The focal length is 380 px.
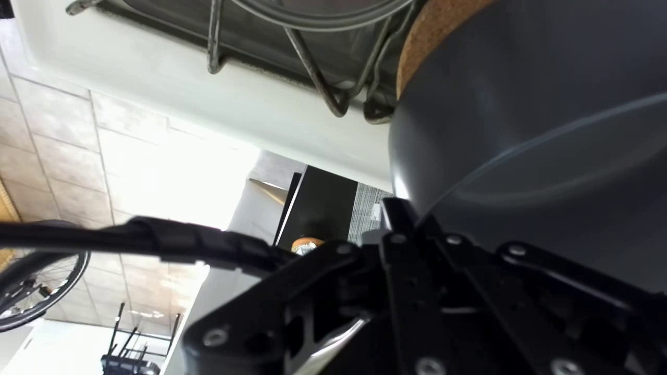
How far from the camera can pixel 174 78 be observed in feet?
1.071

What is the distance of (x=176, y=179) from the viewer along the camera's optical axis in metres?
2.191

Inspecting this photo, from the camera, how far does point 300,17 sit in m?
0.233

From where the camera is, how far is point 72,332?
13.807 ft

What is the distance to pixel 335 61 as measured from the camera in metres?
0.306

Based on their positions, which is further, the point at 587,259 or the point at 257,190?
the point at 257,190

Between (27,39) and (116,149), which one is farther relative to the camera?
(116,149)

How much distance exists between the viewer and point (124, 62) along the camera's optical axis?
319 mm

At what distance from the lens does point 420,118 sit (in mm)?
138

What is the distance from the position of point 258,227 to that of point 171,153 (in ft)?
2.075

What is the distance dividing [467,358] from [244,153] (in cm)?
196.7

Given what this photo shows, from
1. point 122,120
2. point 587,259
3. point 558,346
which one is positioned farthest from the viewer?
point 122,120

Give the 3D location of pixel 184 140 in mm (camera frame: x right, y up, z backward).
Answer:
(-779, 248, -1959)

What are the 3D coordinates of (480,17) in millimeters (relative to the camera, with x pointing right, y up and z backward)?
(48, 57, -127)

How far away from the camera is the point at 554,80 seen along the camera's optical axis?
102mm

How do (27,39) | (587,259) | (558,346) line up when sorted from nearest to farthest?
(558,346) < (587,259) < (27,39)

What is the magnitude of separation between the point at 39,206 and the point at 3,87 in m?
1.020

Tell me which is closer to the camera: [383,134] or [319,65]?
[319,65]

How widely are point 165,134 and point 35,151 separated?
875mm

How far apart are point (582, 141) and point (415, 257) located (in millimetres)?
139

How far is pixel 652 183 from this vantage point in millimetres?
202

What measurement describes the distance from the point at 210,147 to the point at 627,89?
2.014 metres

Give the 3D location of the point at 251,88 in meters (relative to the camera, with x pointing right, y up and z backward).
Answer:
(-0.072, 0.086, -0.327)
